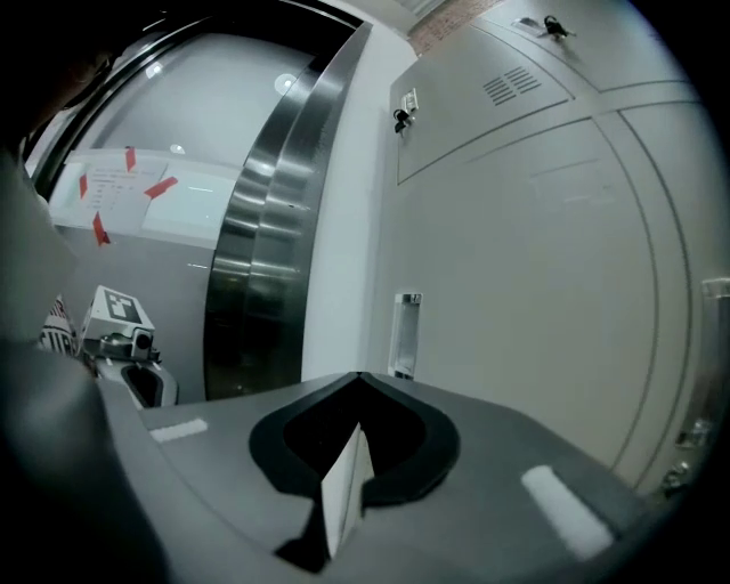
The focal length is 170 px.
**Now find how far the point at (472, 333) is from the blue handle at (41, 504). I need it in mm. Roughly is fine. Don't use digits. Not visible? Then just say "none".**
none

**Depth to the point at (472, 242), please. I need it in mm. Roughly is fine. Don't use digits.**
One hundred fifty millimetres

**how far away is the point at (276, 395) from the camera in this shot
I need it in mm. Roughly is fine. Don't use digits.**
Sixty-eight millimetres

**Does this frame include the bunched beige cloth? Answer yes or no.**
No

**Where in the image can you see a handle? Not visible? Then just say "none".**
(405, 334)

